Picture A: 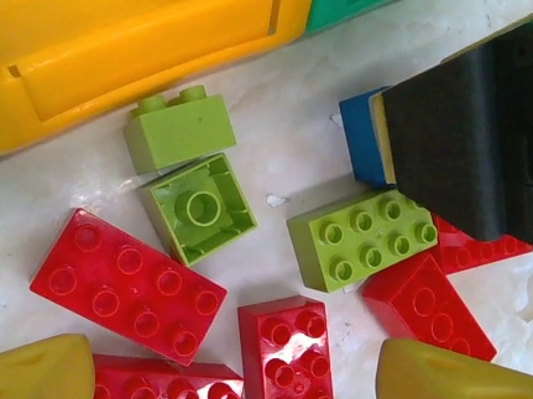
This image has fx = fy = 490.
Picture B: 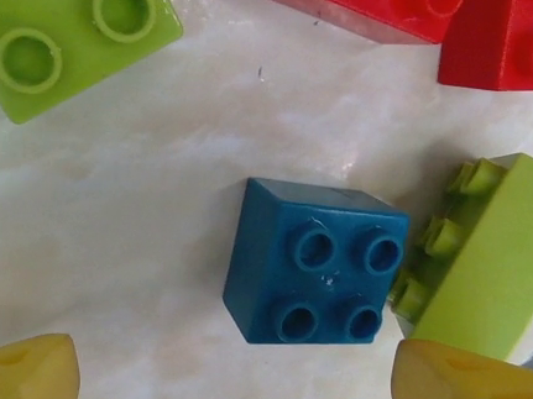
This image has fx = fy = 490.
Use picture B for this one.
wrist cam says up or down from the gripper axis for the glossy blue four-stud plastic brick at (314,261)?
Up
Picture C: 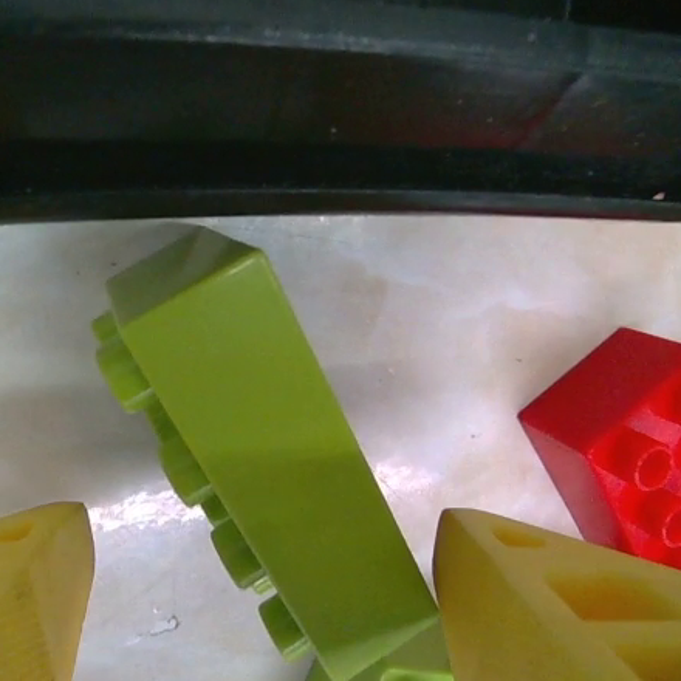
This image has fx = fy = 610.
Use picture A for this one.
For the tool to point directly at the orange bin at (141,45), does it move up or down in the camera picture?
Up
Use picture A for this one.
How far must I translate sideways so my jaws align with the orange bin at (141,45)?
30 mm left
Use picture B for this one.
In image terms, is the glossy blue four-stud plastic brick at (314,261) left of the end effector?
No
